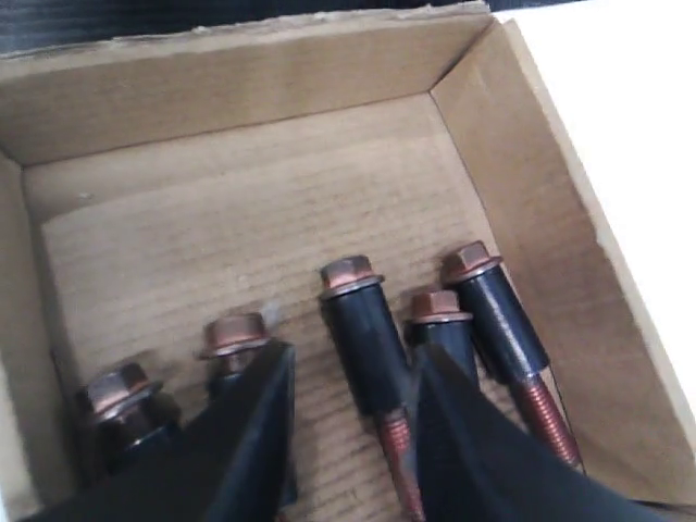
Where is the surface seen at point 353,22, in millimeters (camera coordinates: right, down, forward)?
(1, -60, 151)

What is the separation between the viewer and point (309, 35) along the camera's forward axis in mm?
146

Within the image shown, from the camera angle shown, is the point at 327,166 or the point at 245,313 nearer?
the point at 245,313

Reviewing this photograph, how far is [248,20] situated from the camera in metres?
0.195

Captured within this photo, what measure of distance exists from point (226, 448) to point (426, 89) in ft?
0.511

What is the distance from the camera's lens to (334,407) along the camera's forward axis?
0.160 m

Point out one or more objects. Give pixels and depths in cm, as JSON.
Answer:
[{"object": "cardboard box", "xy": [273, 65], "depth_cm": 15.3}, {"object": "smooth black sleeve", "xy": [499, 320], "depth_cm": 16.4}, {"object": "rust-red threaded shank", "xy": [543, 413], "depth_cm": 16.6}]

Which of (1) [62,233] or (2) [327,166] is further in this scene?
(2) [327,166]

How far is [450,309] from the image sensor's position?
16.2 cm

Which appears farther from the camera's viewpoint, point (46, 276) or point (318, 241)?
point (318, 241)

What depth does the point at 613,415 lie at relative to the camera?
0.523 ft

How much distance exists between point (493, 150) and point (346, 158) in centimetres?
4.9

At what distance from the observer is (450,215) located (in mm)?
190

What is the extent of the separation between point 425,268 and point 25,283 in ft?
0.380

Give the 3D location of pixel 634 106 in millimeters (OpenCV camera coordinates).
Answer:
(125, -58, 238)

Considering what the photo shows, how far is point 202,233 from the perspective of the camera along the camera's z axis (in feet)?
0.527

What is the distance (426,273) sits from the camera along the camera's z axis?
181mm

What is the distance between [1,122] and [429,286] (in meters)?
0.129
